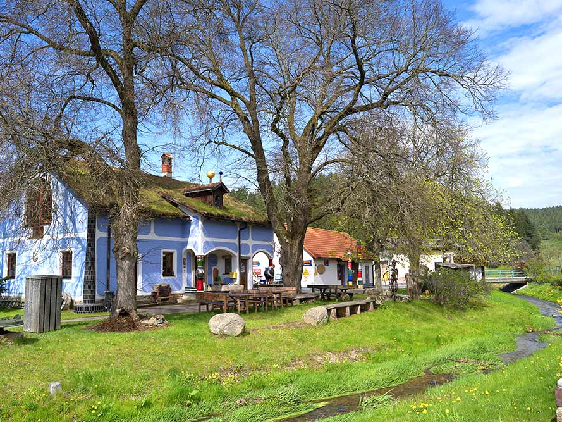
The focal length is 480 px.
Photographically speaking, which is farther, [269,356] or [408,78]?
[408,78]

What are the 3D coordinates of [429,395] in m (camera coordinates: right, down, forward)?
(2.60, 3.23, 8.43)

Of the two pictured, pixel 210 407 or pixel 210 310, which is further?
pixel 210 310

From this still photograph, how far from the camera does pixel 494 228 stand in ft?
89.2

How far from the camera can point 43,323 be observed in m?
11.2

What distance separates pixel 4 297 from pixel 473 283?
2163 cm

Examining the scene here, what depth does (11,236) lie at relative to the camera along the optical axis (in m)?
22.2

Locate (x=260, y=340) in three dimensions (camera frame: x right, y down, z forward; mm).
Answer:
(-510, 3160, 11823)

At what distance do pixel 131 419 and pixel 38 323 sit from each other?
4.85 m

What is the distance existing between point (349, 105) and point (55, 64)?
10144 millimetres

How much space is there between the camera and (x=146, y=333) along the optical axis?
11.5m

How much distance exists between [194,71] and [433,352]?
36.9 feet

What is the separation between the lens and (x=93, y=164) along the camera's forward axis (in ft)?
39.8

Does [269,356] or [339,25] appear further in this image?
[339,25]

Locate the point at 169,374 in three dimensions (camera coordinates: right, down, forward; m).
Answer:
(-2.08, 3.05, 9.03)

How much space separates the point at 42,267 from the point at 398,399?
1726cm

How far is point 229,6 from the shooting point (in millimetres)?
16993

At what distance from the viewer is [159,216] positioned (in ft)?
72.2

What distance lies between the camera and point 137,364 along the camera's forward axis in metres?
9.30

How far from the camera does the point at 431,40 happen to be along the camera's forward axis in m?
16.5

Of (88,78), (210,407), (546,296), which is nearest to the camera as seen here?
(210,407)

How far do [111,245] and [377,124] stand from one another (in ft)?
39.0

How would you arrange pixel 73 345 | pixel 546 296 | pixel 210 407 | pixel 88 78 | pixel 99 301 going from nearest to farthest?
pixel 210 407, pixel 73 345, pixel 88 78, pixel 99 301, pixel 546 296
